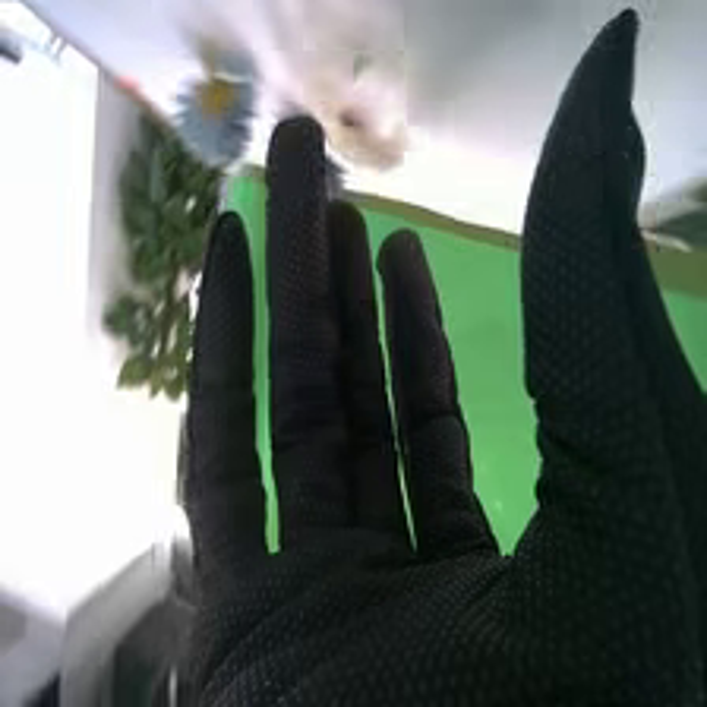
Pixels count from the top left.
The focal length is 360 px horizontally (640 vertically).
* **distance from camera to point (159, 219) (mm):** 2548
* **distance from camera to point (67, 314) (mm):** 2351
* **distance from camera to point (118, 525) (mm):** 2879
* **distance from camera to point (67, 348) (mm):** 2368
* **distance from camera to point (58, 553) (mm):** 2490
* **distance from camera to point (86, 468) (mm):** 2557
